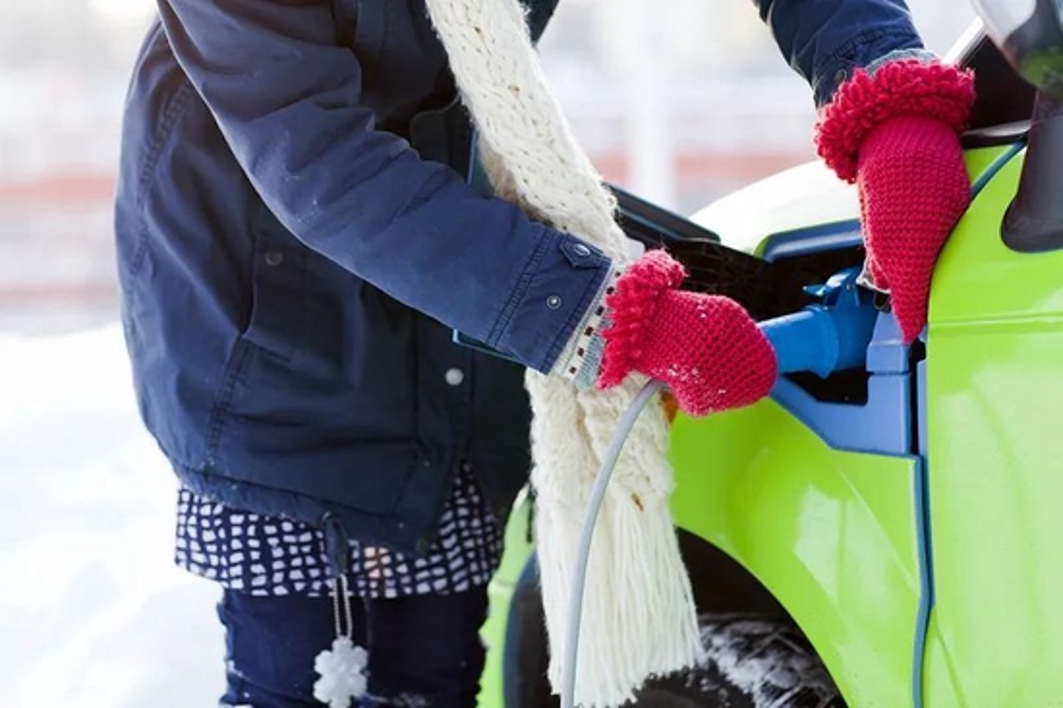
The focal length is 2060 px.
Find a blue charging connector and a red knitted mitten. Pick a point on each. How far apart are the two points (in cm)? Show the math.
Blue charging connector: at (826, 329), depth ≈ 182.0 cm
Red knitted mitten: at (903, 171), depth ≈ 172.6 cm
Difference across the image ≈ 14.1 cm
Depth difference = 182.0 - 172.6 = 9.4 cm
Distance = √(difference across the image² + depth difference²) = √(14.1² + 9.4²) = 16.9 cm
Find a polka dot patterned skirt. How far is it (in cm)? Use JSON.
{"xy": [304, 552], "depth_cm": 216.5}
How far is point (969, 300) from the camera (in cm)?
166.9
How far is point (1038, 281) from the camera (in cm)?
161.8
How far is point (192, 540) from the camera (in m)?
2.181
